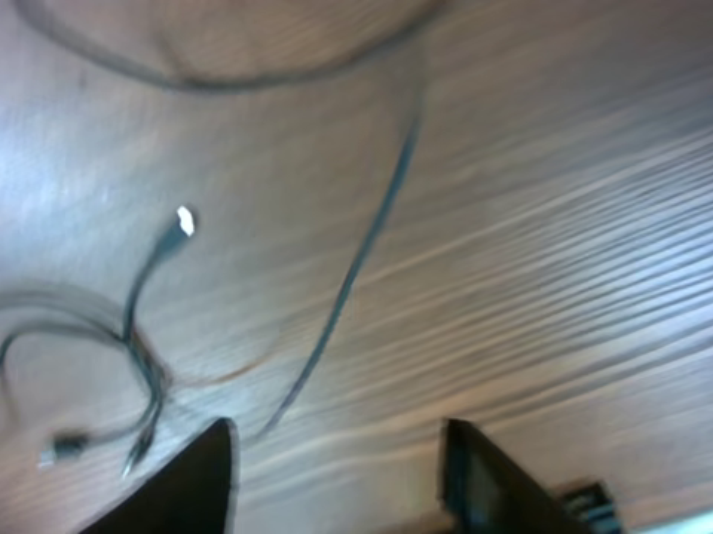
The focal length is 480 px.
### If I'm looking through this camera, how far away is the point at (x=238, y=347) (cm)? Spell it out.
Thirty-two centimetres

### If I'm looking through this camera, how far away is the point at (x=404, y=315) (cm)? Spell it out.
Thirty-one centimetres

### If I'm looking through this camera, how far away is the point at (x=642, y=264) (cm)? Spell it out.
Thirty centimetres

### If I'm looking through this camera, how far away is the point at (x=447, y=98) (cm)? Spell it out.
Twenty-six centimetres

### If I'm looking through this camera, how far away is the point at (x=528, y=111) (cm)? Spell it out.
Twenty-six centimetres

### If I'm looking through this camera, how far away is the point at (x=700, y=482) (cm)? Spell it out.
Thirty-six centimetres

